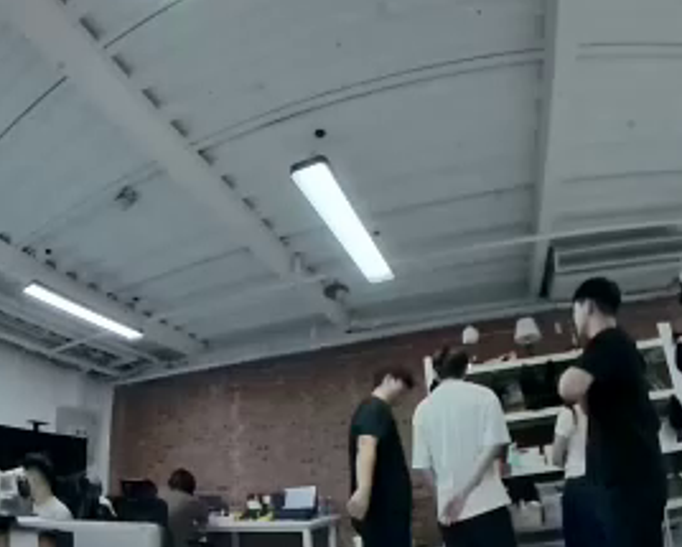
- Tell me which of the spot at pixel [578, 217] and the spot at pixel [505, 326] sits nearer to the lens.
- the spot at pixel [578, 217]
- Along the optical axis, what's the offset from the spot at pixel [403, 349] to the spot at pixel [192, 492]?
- about -2.3 feet
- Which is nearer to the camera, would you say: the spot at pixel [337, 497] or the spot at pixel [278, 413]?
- the spot at pixel [337, 497]
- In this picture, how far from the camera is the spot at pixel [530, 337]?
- about 9.1 feet
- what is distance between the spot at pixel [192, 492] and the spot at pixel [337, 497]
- about 4.5 feet
